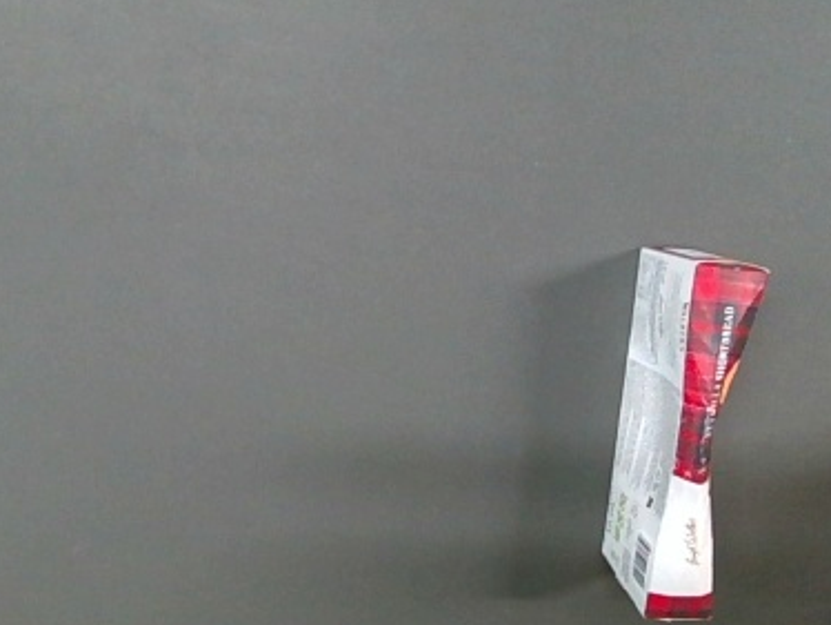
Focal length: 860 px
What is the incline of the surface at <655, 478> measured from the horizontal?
90 deg
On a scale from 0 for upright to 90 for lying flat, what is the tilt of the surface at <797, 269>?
90 deg
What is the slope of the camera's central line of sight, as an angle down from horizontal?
81 deg
